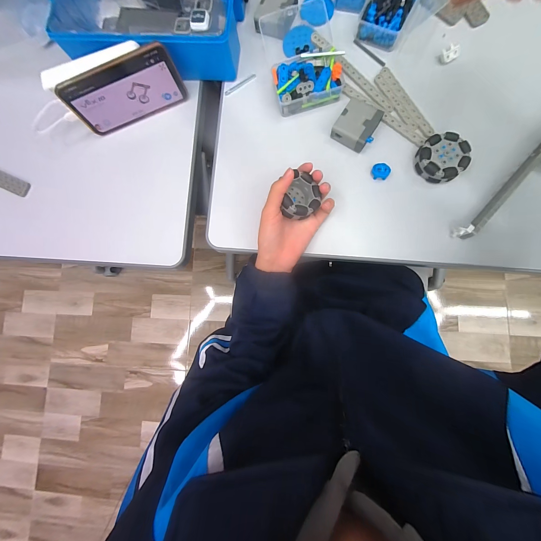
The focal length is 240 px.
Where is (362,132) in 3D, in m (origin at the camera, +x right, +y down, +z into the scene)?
(0.126, -0.189, 0.328)

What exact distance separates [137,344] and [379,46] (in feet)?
3.710

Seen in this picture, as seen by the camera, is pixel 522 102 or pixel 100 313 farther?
pixel 100 313

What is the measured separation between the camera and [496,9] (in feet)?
1.119

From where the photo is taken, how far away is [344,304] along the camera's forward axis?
424 millimetres

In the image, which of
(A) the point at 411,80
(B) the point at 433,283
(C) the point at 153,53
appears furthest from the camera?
(B) the point at 433,283

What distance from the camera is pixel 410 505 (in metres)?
0.138

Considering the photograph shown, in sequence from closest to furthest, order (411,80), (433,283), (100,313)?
(411,80), (433,283), (100,313)

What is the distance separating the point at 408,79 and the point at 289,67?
0.580ft

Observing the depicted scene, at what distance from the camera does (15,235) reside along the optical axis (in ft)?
2.153

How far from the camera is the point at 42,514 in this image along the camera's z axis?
918mm

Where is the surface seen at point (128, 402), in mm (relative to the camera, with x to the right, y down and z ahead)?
(-567, 525, 954)

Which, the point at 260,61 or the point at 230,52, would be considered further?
the point at 260,61

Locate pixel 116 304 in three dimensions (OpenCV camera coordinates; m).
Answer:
(-0.659, 0.146, 1.026)

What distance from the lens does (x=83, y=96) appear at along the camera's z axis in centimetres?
33.4

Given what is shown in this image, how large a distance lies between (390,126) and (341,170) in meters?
0.090

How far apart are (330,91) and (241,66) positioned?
15.2cm

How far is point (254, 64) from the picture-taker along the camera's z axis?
0.378m

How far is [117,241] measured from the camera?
89.6cm

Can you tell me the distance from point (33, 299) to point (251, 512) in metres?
1.373

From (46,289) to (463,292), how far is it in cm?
170.9

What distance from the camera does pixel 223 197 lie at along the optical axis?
37.0cm

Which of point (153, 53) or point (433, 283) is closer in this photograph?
point (153, 53)
